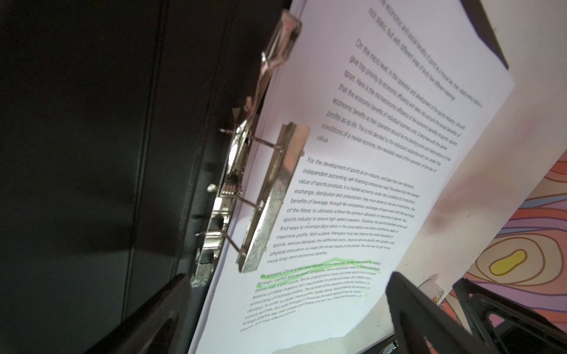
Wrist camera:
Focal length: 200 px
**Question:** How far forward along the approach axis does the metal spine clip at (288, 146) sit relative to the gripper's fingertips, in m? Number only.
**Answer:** 0.011

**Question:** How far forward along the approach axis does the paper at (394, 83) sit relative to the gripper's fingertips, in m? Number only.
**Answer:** 0.068

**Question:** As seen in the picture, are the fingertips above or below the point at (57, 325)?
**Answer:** Above

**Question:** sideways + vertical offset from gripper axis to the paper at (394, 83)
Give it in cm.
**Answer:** right: 6.9 and up: 8.0

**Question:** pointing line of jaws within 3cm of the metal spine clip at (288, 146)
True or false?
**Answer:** False

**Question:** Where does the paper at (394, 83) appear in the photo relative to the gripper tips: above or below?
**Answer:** Above

